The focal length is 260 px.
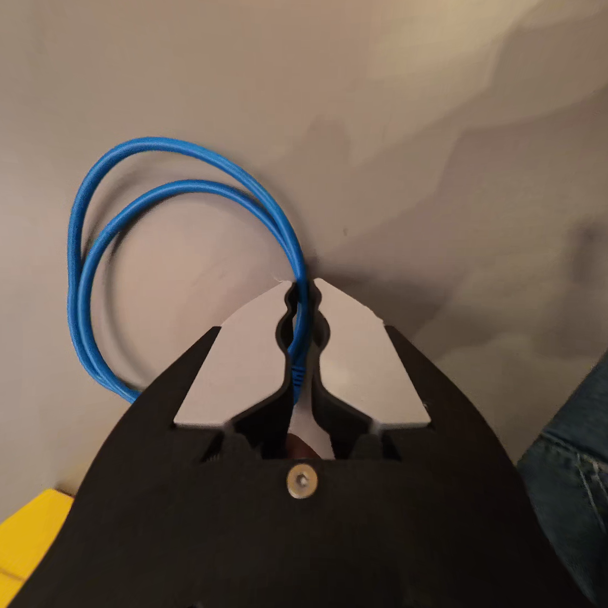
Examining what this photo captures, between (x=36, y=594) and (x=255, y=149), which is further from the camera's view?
(x=255, y=149)

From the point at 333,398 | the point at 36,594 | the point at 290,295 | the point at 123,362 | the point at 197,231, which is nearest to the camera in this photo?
the point at 36,594

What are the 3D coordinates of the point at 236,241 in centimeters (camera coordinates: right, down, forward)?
(-3.8, -3.5, 14.5)

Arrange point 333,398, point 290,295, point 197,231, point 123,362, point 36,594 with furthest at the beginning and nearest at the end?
point 123,362
point 197,231
point 290,295
point 333,398
point 36,594

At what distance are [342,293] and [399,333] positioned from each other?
32mm

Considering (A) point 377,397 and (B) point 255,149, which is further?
(B) point 255,149

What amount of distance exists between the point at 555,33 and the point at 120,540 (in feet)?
0.690

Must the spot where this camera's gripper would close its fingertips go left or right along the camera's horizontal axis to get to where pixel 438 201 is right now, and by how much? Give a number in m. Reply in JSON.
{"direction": "right", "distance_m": 0.066}

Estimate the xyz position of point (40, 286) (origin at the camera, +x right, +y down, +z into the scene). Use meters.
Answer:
(-0.175, -0.011, 0.169)

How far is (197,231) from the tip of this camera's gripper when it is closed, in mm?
69

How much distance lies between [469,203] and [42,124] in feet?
0.766

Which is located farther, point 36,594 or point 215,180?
point 215,180

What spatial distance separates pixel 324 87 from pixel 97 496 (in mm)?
165

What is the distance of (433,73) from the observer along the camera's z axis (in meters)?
0.114

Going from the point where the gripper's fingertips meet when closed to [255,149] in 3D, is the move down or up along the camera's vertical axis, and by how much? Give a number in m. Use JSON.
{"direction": "up", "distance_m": 0.069}

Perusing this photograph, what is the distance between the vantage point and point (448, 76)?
0.371 ft

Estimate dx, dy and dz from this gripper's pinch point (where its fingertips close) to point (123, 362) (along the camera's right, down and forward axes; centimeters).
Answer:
(-12.4, 5.0, 3.2)

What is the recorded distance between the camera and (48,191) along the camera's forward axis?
152mm

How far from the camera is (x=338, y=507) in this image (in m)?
0.045

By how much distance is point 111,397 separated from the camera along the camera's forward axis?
184 millimetres

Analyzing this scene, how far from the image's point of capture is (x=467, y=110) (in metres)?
0.115

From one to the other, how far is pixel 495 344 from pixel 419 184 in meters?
0.095

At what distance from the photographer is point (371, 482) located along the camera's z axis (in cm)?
4.9

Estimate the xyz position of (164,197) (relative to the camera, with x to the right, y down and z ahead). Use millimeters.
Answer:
(-79, -60, 144)

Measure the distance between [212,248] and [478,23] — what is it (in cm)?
15.8

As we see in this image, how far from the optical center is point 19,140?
0.482 ft

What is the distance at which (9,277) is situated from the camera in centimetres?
17.1
